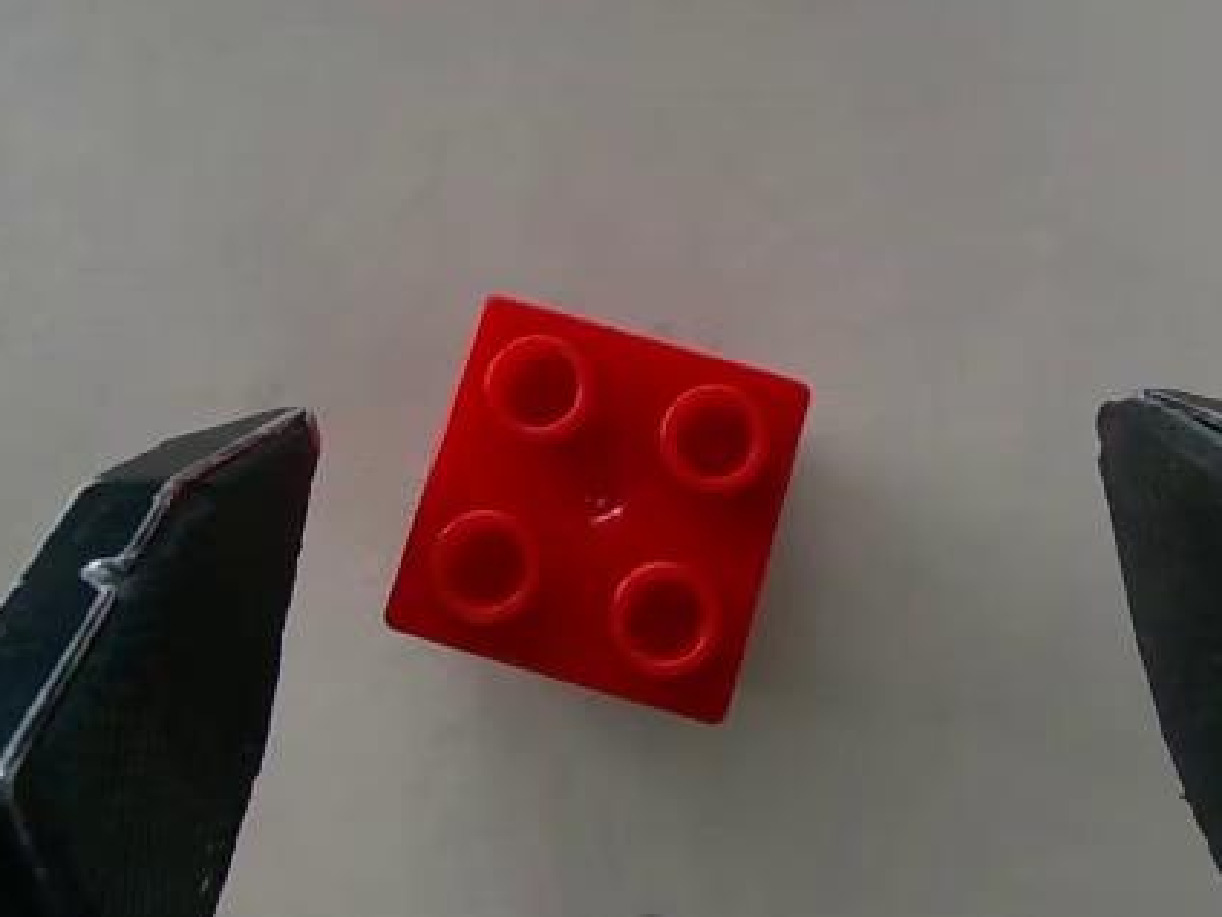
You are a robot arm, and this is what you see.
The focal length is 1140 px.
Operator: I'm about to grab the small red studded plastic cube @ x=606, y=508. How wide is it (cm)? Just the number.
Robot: 3.2
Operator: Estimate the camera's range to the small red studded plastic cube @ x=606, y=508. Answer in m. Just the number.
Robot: 0.104
